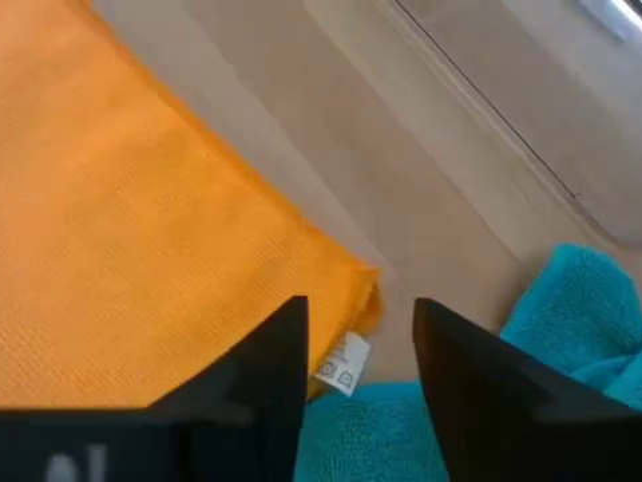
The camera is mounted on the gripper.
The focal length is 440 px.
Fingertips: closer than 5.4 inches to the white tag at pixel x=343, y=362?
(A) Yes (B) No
(A) Yes
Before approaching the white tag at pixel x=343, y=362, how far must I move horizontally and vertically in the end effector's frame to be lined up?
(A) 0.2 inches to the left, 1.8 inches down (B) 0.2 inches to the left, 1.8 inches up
(A) 0.2 inches to the left, 1.8 inches down
